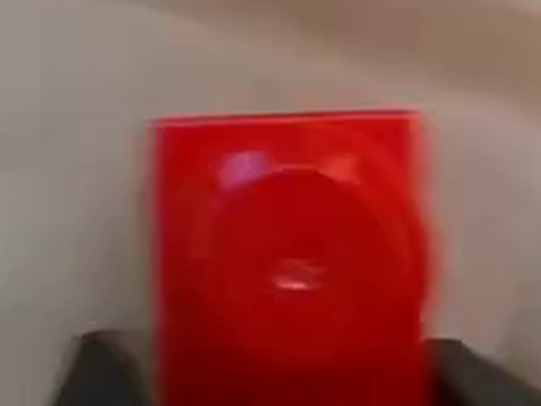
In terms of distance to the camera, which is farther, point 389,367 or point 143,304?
point 143,304

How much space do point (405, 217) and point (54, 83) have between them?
54 mm

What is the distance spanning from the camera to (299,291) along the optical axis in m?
0.08

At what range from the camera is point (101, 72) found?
4.46 inches

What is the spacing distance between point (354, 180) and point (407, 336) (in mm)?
17

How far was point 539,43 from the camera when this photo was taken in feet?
0.36

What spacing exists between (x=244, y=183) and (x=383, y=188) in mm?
14

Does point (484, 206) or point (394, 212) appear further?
point (484, 206)

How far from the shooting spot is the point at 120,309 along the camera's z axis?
0.11 m

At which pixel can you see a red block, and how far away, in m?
(294, 267), 0.082 m

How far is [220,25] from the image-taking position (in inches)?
4.43

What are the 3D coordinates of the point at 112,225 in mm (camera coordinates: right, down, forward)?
(-21, 3, 114)

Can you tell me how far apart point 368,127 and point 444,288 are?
0.109 feet

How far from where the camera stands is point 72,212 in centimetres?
11.4

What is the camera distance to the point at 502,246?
112 mm

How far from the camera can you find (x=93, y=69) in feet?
0.37

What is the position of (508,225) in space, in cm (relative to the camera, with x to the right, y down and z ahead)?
(3.2, 0.3, 11.2)
